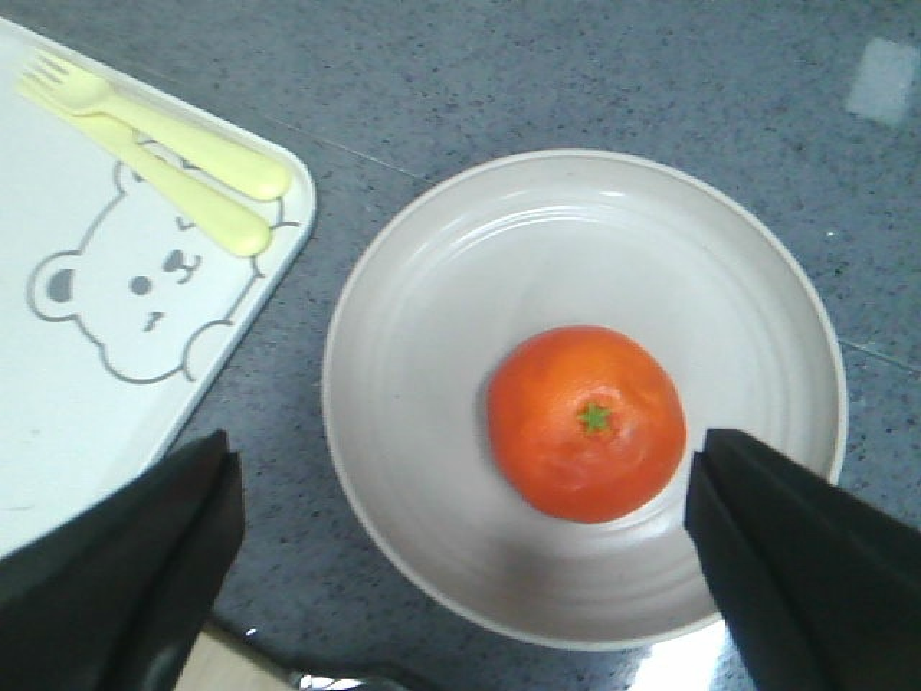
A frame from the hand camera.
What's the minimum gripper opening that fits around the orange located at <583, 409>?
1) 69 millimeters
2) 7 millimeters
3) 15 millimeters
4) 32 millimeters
1)

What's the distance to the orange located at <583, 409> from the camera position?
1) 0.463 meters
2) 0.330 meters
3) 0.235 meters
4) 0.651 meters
3)

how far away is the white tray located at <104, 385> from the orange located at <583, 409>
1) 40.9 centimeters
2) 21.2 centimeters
2)

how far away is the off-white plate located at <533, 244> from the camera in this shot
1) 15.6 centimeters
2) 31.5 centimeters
2)

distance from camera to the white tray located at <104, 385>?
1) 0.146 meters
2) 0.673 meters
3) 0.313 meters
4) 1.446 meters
3)

